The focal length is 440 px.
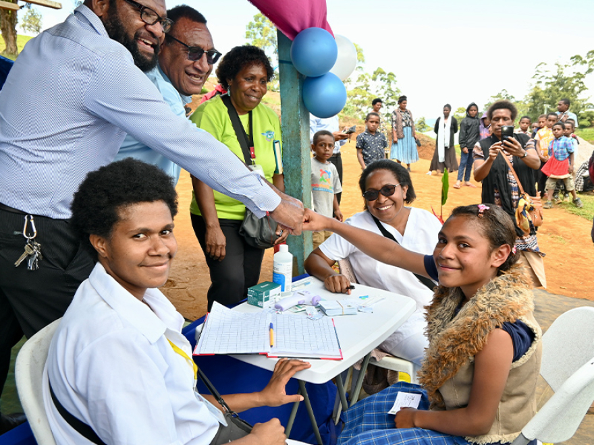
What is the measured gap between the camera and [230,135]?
2979 millimetres

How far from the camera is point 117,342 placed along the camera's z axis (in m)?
1.02

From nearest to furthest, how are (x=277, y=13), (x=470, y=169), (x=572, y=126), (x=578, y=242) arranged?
(x=277, y=13), (x=578, y=242), (x=572, y=126), (x=470, y=169)

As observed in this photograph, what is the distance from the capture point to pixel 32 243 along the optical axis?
1.61m

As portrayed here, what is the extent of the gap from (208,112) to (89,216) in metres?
1.88

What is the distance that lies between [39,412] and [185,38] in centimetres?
216

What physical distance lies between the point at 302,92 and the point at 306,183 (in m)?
0.69

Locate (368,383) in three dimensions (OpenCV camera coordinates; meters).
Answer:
(0.44, 0.98, 2.66)

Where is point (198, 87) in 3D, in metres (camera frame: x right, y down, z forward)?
(-0.62, -0.84, 2.74)

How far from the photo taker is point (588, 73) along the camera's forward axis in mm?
26578

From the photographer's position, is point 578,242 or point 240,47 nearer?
point 240,47

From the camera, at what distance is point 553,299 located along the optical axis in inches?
202

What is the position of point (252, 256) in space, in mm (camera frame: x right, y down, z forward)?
(-326, 248, 3178)

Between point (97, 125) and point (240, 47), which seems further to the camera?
point (240, 47)

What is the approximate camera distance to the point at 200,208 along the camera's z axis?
9.37 ft

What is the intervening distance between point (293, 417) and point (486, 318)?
94 cm

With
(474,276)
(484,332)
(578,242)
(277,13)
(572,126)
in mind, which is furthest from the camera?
(572,126)

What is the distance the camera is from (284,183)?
348cm

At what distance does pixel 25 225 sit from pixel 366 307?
4.89ft

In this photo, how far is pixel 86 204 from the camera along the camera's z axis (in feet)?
4.13

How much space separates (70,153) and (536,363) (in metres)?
1.83

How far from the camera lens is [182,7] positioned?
8.55 ft
